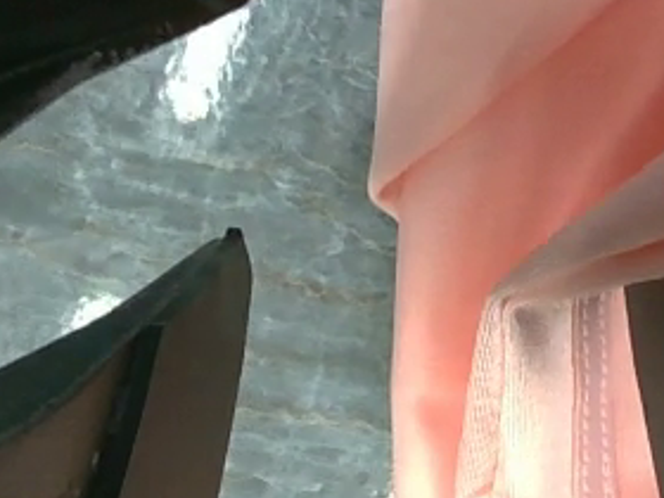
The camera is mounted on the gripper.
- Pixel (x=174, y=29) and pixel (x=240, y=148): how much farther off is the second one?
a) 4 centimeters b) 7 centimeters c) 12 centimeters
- b
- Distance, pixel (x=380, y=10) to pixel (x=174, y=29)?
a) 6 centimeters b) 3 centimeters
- a
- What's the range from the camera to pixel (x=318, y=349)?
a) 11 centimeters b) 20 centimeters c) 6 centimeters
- b
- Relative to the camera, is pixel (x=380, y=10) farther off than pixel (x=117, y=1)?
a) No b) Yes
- b
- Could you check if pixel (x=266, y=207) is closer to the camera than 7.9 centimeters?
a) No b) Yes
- a
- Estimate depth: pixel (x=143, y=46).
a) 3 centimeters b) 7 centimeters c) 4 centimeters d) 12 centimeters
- d
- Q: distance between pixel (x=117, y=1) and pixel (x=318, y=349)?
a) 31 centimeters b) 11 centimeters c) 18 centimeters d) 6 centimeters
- b
